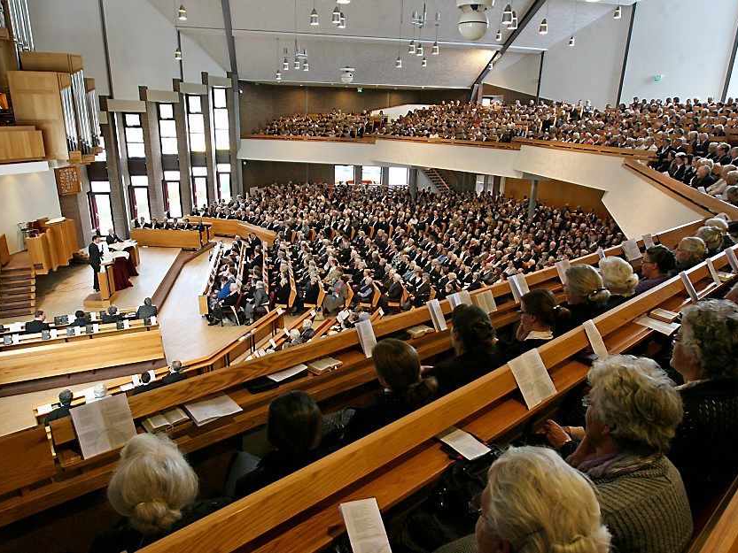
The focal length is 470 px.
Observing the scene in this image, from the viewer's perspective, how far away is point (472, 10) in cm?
591

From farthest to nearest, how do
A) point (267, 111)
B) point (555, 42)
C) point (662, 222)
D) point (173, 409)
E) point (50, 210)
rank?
point (267, 111) > point (555, 42) > point (50, 210) > point (662, 222) > point (173, 409)

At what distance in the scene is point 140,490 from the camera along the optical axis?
4.29ft

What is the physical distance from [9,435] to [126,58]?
16635mm

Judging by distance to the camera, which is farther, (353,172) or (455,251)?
(353,172)

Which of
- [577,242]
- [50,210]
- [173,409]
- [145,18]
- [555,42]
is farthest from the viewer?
[555,42]

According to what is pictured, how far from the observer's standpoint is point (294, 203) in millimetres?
17508

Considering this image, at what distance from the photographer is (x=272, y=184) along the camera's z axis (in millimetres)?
22846

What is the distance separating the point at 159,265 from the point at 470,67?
15106mm

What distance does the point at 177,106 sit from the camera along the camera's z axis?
1717cm

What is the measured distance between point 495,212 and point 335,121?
32.9 feet

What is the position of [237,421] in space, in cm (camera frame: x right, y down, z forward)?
(-58, 65, 211)

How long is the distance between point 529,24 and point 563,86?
3.22 metres

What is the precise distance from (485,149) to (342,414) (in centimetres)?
1281

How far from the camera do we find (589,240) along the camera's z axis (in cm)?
952

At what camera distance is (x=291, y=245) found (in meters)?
12.9

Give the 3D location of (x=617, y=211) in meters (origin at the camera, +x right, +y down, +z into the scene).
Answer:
(4.27, -1.11, 8.18)

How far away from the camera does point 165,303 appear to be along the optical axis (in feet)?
33.8

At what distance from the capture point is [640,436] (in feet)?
4.31

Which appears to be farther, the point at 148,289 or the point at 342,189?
the point at 342,189

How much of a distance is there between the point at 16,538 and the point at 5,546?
4cm

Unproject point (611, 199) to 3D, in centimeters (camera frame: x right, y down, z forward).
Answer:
(437, -139, 854)
